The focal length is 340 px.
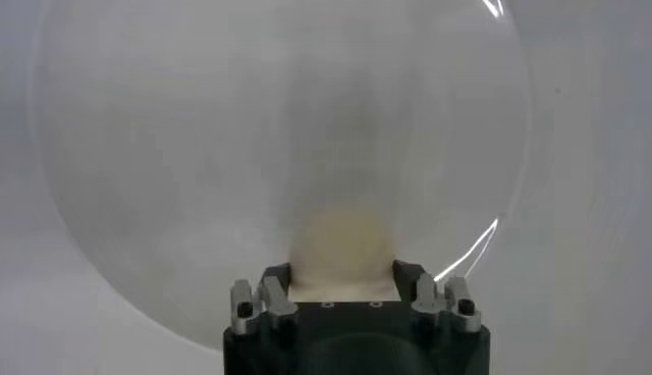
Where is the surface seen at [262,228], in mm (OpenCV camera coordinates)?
(-46, 24, 233)

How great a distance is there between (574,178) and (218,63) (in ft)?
0.973

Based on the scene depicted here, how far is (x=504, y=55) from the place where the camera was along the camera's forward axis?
0.233 m

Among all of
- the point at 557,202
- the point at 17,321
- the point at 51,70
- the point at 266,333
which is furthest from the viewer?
the point at 557,202

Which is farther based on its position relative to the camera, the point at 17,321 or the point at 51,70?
the point at 17,321

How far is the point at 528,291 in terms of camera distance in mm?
290

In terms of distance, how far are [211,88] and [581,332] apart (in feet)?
1.237

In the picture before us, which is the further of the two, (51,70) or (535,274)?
(535,274)

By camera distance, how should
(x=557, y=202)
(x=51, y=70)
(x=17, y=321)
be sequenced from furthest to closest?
(x=557, y=202), (x=17, y=321), (x=51, y=70)

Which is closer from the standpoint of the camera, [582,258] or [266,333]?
[266,333]

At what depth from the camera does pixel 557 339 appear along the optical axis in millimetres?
303

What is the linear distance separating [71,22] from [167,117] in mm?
68

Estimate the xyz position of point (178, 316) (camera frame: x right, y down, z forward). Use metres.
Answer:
(-0.101, 0.083, 0.224)

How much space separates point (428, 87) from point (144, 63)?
0.188 m

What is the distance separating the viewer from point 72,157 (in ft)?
0.645

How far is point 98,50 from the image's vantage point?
0.631 ft

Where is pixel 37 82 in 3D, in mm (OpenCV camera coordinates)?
(-161, -62, 183)

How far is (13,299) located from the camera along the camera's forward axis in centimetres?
21.1

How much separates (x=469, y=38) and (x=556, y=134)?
4.53 inches

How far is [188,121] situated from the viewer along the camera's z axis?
21.4cm

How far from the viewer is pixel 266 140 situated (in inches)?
8.91

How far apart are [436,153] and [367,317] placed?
14.4 cm

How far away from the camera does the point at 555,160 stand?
0.277 meters
